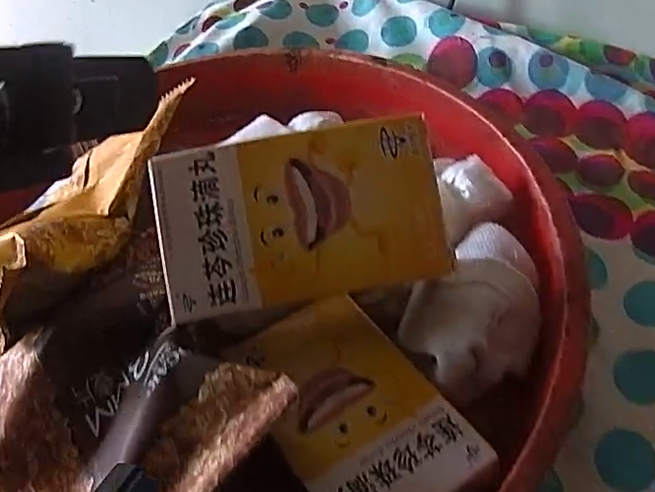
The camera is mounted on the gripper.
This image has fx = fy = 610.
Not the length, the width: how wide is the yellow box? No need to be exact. My estimate is 52 mm.
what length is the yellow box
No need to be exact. Around 85 mm, longest side.
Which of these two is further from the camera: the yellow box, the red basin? The red basin sits farther back.
